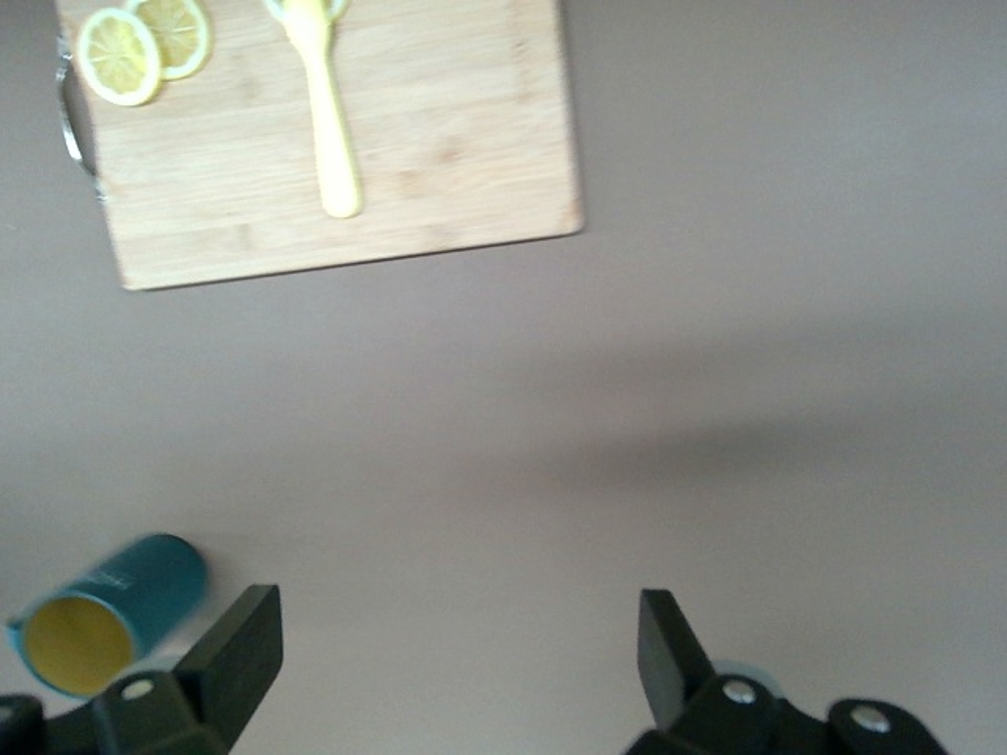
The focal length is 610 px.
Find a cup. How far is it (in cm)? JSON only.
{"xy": [65, 653], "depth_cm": 43.9}
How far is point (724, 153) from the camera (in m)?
0.420
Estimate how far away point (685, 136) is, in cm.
41.9
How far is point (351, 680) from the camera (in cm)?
51.4
